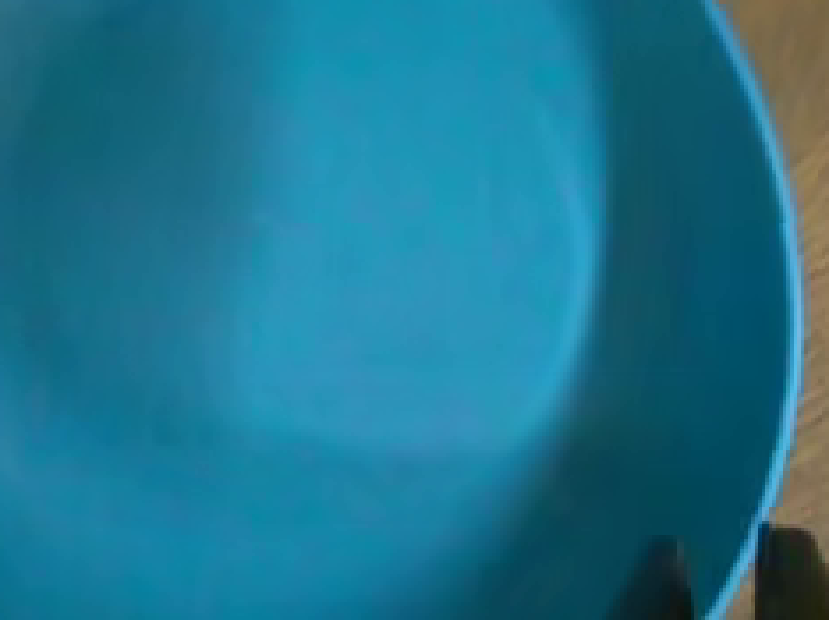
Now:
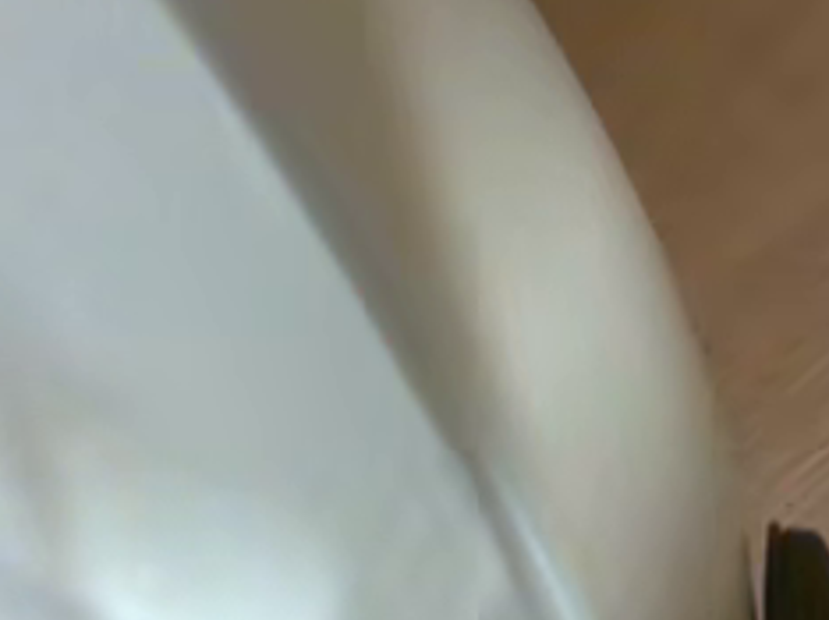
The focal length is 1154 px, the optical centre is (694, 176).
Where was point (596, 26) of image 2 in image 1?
out of view
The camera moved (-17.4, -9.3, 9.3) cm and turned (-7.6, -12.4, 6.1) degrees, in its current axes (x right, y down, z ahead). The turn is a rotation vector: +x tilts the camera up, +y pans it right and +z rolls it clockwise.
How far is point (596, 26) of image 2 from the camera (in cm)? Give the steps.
Match in image 1: out of view, so can't triangulate
Estimated depth ≈ 16.4 cm
